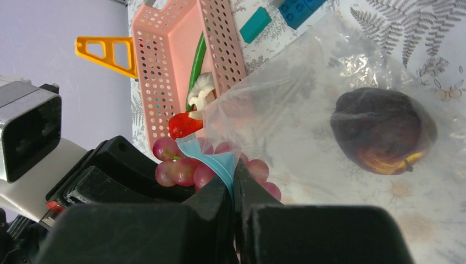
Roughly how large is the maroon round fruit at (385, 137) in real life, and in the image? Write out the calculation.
Actual size: about 10.1 cm
Edge pixels: (352, 91), (409, 169)
Size in pixels = sqrt((409 - 352)^2 + (169 - 91)^2) = 97 px
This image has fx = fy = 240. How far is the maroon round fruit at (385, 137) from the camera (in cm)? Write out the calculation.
Depth = focal length * actual size / size in pixels = 240 * 10.1 / 97 = 25.0 cm
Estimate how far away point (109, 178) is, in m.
0.148
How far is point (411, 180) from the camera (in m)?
0.238
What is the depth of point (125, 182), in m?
0.172
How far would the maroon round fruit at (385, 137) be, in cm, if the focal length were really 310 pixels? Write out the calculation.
Depth = focal length * actual size / size in pixels = 310 * 10.1 / 97 = 32.3 cm
